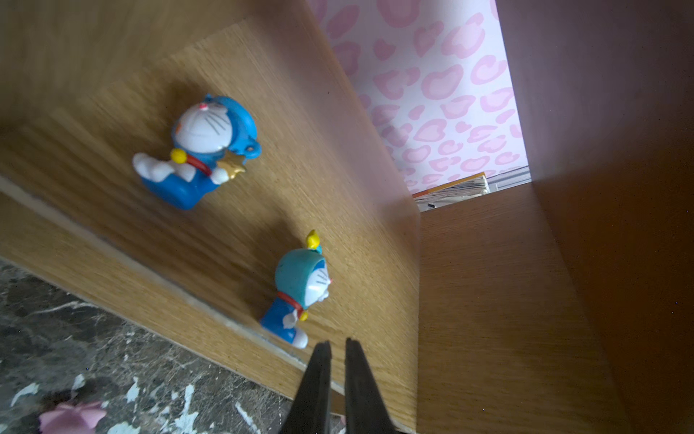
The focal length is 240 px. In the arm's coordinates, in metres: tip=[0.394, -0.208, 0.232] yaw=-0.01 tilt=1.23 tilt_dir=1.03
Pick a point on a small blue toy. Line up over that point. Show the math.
Small blue toy: pixel (303, 289)
Going straight down, the gripper lands at: (128, 352)
Error right in the picture ≈ -0.003 m
Error up in the picture ≈ 0.025 m
Picture right, in the arm's axes = (cos(yaw), sin(yaw)) = (cos(-0.01), sin(-0.01)) = (1.000, -0.010)
Picture up, in the arm's axes = (-sin(yaw), cos(yaw)) = (0.010, 1.000)
Move = error right * picture right + error up * picture up = -0.003 * (1.000, -0.010) + 0.025 * (0.010, 1.000) = (-0.003, 0.025) m
Goal = tip + move = (0.394, -0.208) + (-0.003, 0.025) = (0.391, -0.183) m
Length of the move = sqrt((-0.003)^2 + 0.025^2) = 0.025 m
Lined up before the move (within 0.02 m)? 0.025 >= 0.02, so no
